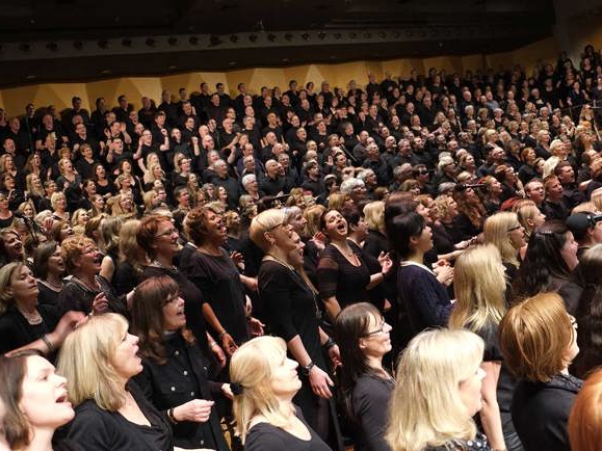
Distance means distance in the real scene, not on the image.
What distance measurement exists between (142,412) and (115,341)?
0.29 m

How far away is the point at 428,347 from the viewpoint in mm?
2059

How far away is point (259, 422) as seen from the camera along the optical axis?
2.27 m

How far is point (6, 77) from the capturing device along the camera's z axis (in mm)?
12720

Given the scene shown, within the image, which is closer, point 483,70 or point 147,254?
point 147,254

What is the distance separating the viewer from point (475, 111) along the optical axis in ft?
47.9

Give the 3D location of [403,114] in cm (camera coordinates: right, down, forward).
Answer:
(197, -211, 1413)

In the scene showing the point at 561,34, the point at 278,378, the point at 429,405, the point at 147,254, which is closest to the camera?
the point at 429,405

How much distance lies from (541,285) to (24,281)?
2.42m

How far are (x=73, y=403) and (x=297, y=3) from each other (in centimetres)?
1220

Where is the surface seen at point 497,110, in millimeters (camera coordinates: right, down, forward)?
(3492, -2042, 13139)

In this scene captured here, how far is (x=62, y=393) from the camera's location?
79.9 inches

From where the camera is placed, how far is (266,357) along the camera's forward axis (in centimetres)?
235

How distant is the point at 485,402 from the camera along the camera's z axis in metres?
2.58

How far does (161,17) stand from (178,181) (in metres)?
5.22

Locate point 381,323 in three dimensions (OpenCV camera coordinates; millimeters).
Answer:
(293, 359, 2706)

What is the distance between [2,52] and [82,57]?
1.33m

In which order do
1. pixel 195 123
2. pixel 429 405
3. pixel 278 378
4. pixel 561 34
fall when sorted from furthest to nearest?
pixel 561 34 > pixel 195 123 > pixel 278 378 > pixel 429 405

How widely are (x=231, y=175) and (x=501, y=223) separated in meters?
6.39

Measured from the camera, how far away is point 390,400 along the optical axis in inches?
87.8

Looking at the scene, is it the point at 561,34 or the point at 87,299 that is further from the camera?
the point at 561,34

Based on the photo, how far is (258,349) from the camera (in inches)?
93.6

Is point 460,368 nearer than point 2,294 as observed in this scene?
Yes
